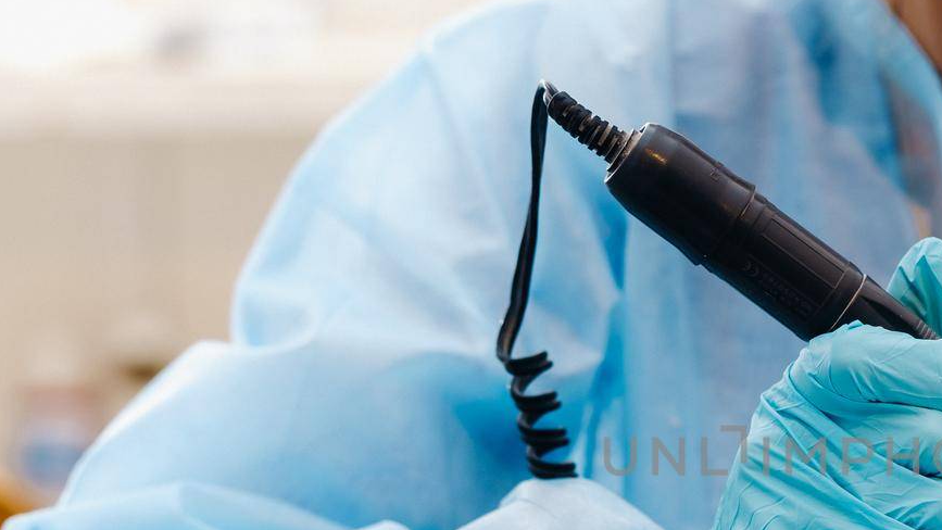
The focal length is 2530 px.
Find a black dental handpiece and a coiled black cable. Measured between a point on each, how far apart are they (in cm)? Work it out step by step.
Black dental handpiece: at (762, 249), depth ≈ 71.4 cm
Coiled black cable: at (515, 324), depth ≈ 75.9 cm
Offset across the image ≈ 7.8 cm
Depth offset = 75.9 - 71.4 = 4.5 cm
Straight-line distance = sqrt(offset across the image^2 + depth offset^2) = sqrt(7.8^2 + 4.5^2) = 9.0 cm
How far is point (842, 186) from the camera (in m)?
0.922
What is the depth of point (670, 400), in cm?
91.7
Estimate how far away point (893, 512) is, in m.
0.711
